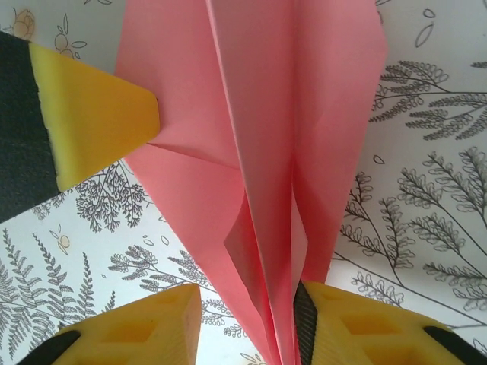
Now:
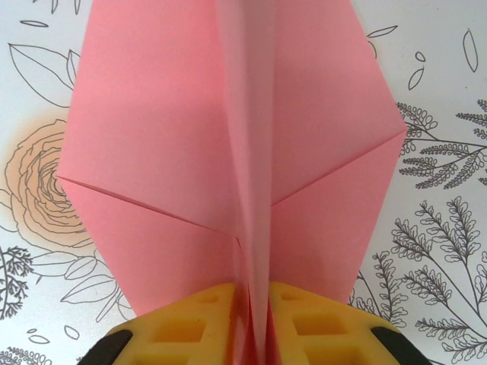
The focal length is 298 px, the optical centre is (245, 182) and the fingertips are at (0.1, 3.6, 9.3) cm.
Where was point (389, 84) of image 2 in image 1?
[393, 45]
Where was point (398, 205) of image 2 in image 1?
[404, 156]
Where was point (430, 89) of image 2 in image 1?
[440, 43]
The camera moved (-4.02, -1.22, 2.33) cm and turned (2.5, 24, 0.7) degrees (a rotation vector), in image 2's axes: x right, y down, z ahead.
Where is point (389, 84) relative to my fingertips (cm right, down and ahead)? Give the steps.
In image 1: (393, 45)
Lens distortion: small
With the camera's turn undone = (393, 45) rotated by (-2.5, -24, -0.7) degrees = (255, 73)
Shift in x = 255 - 389 = -134 px
Pixels from centre = 255 - 245 = 10 px
Depth = (focal length * move right - pixels from centre * move ahead) / shift = (298 * (-4.02) - 10 * 2.33) / (-134) = (-1197.96 - 23.3) / (-134) = -1221.26 / (-134) = 9.1 cm
Right of the camera = (x - centre x) * depth / focal length = (389 - 245) * 9.1 / 298 = 4.4 cm
Down from the camera = (y - centre y) * depth / focal length = (84 - 182) * 9.1 / 298 = -3.0 cm
Offset = (right, down, depth) - fingertips = (4.4, -3.0, 9.1) - (0.1, 3.6, 9.3) = (4.3, -6.6, -0.2) cm
Between the fingers? no
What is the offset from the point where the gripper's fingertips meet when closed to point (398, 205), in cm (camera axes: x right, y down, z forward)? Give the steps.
In image 1: (404, 156)
Lens distortion: small
With the camera's turn undone = (404, 156) rotated by (-2.5, -24, -0.7) degrees = (266, 170)
Shift in x = 266 - 398 = -132 px
Pixels from centre = 266 - 245 = 21 px
Depth = (focal length * move right - pixels from centre * move ahead) / shift = (298 * (-4.02) - 21 * 2.33) / (-132) = (-1197.96 - 48.93) / (-132) = -1246.89 / (-132) = 9.4 cm
Right of the camera = (x - centre x) * depth / focal length = (398 - 245) * 9.4 / 298 = 4.8 cm
Down from the camera = (y - centre y) * depth / focal length = (205 - 182) * 9.4 / 298 = 0.7 cm
Offset = (right, down, depth) - fingertips = (4.8, 0.7, 9.4) - (0.1, 3.6, 9.3) = (4.7, -2.9, 0.1) cm
Between the fingers? no
